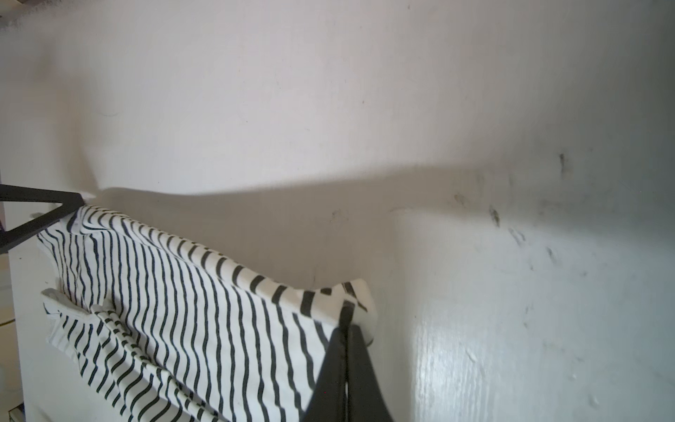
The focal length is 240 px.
Input: Which sits in front relative to the camera, the spot at [200, 113] or the spot at [371, 217]?
Output: the spot at [371, 217]
Input: What depth would a depth sensor at the camera report for the spot at [240, 50]?
Output: 18.6 centimetres
Input: Judge whether the spot at [231, 199] lies more than 10 centimetres away from the camera.
Output: yep
Input: Estimate the distance between the camera and the spot at [117, 277].
Output: 28.1 centimetres
Input: For this image, is the spot at [374, 105] less than 7.9 centimetres away from the camera?
Output: nope
Input: Let me check the distance from the spot at [374, 105] to the spot at [240, 50].
Output: 12.2 centimetres
